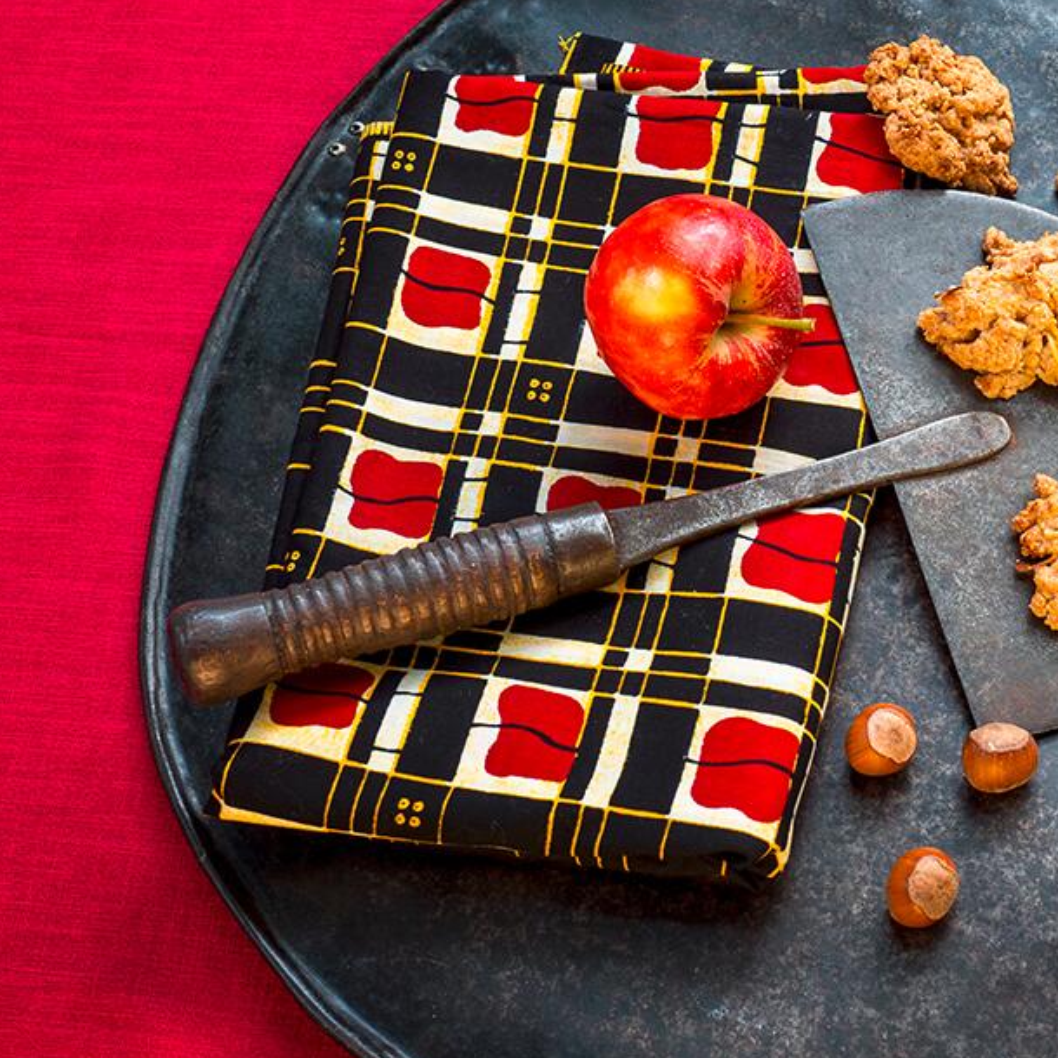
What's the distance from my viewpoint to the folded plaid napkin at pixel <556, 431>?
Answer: 815 millimeters
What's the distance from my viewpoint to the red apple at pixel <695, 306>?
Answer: 780 millimeters
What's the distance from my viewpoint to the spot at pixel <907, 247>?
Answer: 843 millimeters
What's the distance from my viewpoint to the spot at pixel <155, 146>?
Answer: 933 millimeters
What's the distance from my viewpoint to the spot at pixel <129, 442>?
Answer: 891 millimeters
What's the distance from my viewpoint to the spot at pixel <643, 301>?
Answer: 780 millimeters
